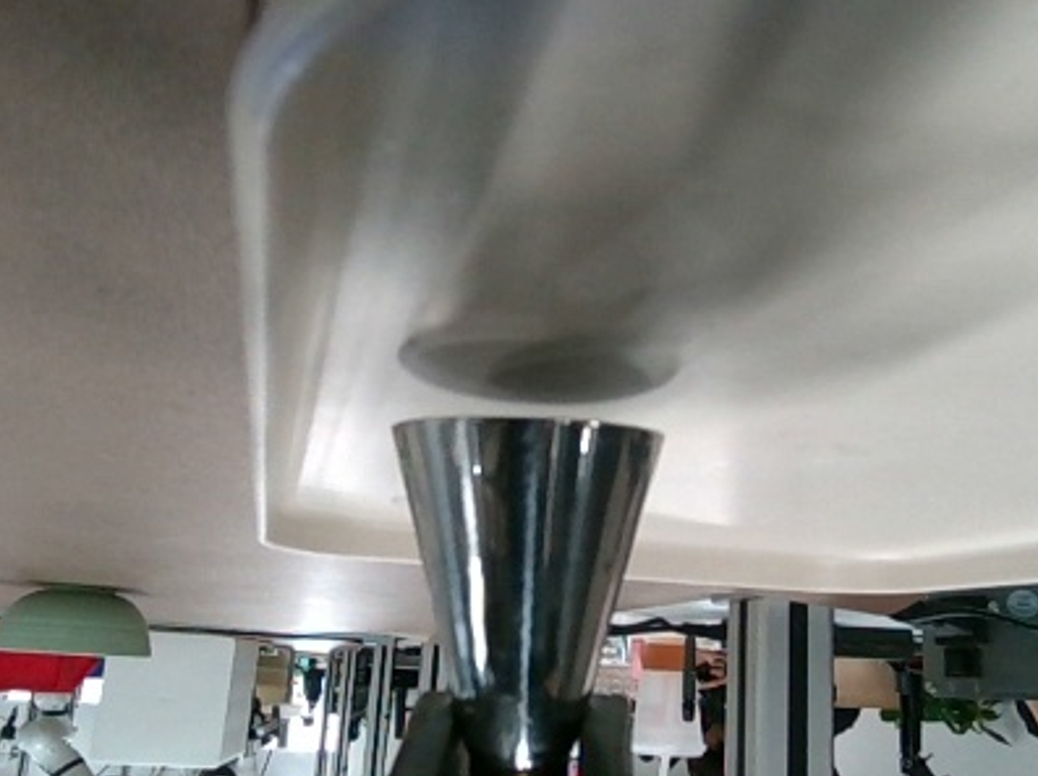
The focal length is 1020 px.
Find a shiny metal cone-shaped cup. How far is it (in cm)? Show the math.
Position in the image: (526, 502)
Endpoints: (528, 419), (528, 769)
Span in the image = 769 - 419 = 350 px
Actual span ≈ 4.6 cm
Depth = focal length × actual span / span in the image = 1020 × 4.6 / 350 = 13.4 cm
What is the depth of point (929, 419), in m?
0.18
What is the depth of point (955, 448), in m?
0.20
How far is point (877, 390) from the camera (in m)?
0.16
